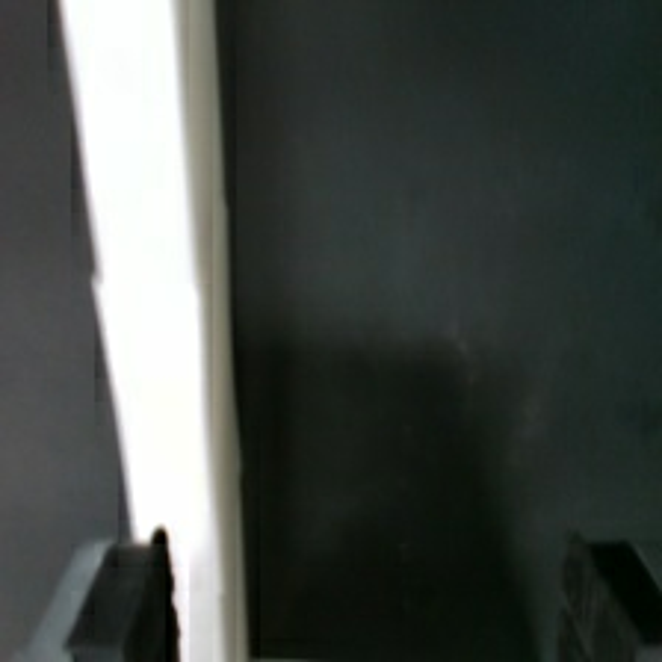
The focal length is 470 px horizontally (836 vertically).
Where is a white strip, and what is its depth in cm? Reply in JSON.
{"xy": [143, 72], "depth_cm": 9.1}
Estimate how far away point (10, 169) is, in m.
0.124
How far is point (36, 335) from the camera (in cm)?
13.8
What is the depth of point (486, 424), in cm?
14.7
